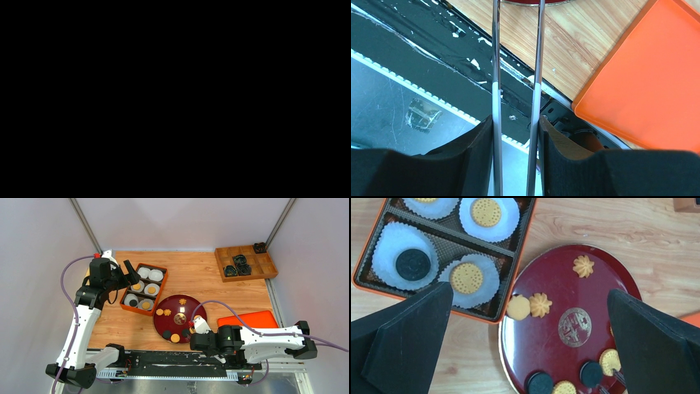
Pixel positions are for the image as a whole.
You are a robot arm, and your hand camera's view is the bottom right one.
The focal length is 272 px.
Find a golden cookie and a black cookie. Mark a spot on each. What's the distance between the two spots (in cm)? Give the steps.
Golden cookie: pixel (609, 361), depth ≈ 50.0 cm
Black cookie: pixel (413, 264), depth ≈ 38.3 cm
Offset in the image plane ≈ 36.4 cm
Depth offset = 50.0 - 38.3 = 11.7 cm
Total distance = √(offset in the image plane² + depth offset²) = √(36.4² + 11.7²) = 38.2 cm
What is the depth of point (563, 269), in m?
0.494
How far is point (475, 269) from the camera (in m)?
0.418
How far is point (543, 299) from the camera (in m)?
0.464
